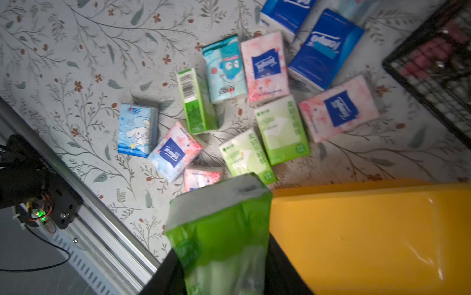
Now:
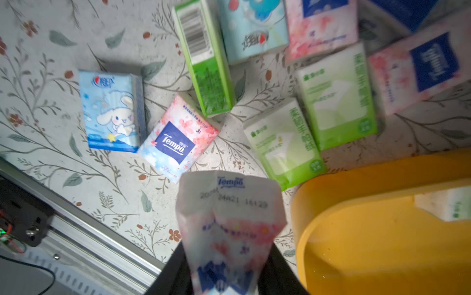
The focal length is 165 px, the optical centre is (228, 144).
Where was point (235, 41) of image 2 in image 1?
[214, 90]
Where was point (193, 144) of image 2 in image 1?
[184, 154]
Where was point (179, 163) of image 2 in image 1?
[174, 167]
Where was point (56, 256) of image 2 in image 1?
[75, 239]
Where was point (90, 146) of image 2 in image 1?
[118, 151]
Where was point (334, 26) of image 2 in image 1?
[273, 84]
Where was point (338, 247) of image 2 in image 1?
[298, 255]
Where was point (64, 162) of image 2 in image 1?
[98, 164]
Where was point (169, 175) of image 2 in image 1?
[166, 176]
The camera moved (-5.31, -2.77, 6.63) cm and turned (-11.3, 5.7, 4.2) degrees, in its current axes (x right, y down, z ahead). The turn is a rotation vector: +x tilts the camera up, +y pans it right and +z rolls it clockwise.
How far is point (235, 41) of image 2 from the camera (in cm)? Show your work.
Match in image 1: (214, 90)
Lens distortion: small, but non-square pixels can throw off triangulation
Estimated depth ~ 14.2 cm
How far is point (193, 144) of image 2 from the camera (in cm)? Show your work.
Match in image 1: (184, 154)
Lens distortion: small
Corrected for the turn = (184, 154) rotated by (11.3, -5.7, -4.2) degrees = (165, 125)
Disparity in x = 165 - 193 = -28 px
Pixels from centre = 165 - 228 = -63 px
Depth = (focal length * move right - pixels from centre * move ahead) / disparity = (165 * (-5.31) - (-63) * 6.63) / (-28) = (-876.15 - (-417.69)) / (-28) = -458.46 / (-28) = 16.4 cm
